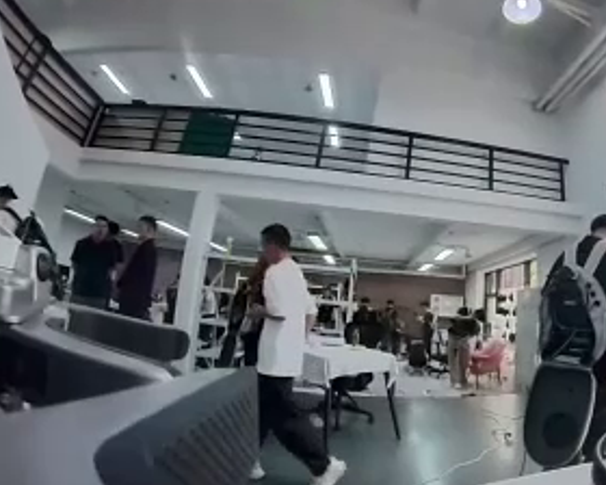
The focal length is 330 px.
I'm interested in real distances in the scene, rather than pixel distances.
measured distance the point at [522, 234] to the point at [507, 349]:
2.63 m.
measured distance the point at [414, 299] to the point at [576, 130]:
4.76 m.
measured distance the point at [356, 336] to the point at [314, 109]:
5.24 m.
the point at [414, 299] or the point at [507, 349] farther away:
The point at [414, 299].
